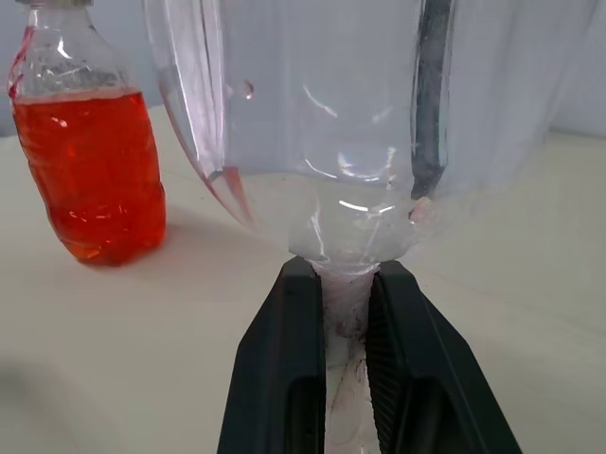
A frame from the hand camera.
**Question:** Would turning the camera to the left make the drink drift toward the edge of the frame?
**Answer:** no

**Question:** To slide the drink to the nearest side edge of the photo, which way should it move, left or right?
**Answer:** left

